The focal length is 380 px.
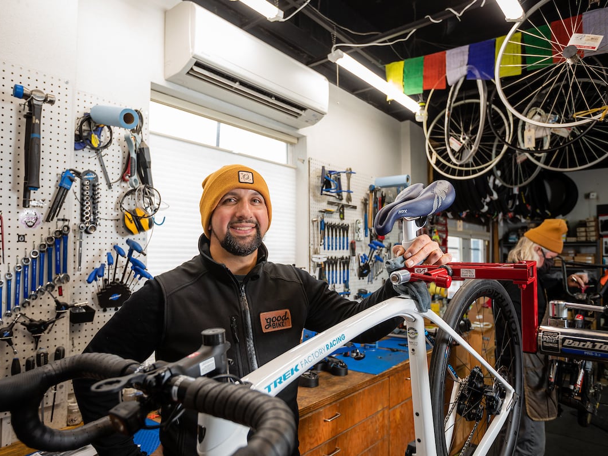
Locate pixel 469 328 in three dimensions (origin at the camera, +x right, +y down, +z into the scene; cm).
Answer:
(114, 69, 266)

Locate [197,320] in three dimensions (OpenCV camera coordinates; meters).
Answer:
(-0.32, 0.28, 1.13)

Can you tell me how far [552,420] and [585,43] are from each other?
340cm

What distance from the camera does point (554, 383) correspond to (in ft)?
8.00

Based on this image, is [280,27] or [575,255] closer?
[280,27]

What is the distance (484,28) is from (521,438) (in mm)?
3190

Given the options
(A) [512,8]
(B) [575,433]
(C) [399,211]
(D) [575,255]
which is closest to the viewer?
(C) [399,211]

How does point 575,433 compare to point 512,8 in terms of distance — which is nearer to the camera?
point 512,8

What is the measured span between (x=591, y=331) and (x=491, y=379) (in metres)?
1.63

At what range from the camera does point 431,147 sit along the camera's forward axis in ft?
14.1

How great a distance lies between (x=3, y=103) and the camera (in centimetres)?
153

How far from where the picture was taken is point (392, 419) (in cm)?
243

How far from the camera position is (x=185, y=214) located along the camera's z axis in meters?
2.53

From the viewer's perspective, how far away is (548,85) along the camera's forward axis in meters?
4.20

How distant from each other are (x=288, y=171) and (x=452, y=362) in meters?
2.03

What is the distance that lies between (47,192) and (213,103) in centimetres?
130

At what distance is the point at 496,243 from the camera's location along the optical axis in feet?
27.1

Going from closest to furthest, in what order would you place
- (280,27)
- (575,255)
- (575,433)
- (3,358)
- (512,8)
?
(3,358) → (512,8) → (280,27) → (575,433) → (575,255)

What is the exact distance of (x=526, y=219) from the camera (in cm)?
765

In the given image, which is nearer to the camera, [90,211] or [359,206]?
[90,211]

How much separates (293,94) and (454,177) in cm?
215

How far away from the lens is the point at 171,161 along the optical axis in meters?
2.47

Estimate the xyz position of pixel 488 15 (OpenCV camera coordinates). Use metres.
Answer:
(1.52, -1.75, 3.18)
